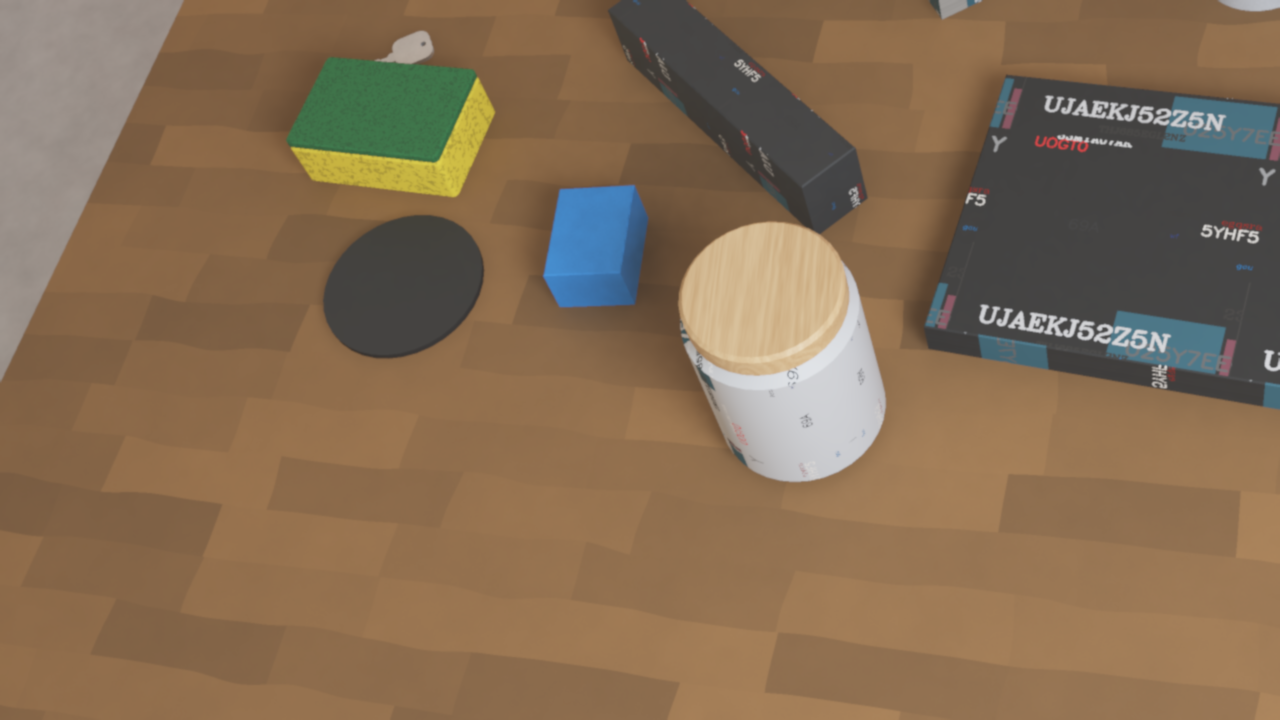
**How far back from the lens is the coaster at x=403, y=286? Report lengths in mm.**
996 millimetres

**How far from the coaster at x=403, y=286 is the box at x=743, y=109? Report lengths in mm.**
223 millimetres

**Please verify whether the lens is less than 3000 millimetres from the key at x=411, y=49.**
yes

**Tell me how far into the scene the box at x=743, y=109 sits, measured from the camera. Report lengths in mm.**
945 millimetres

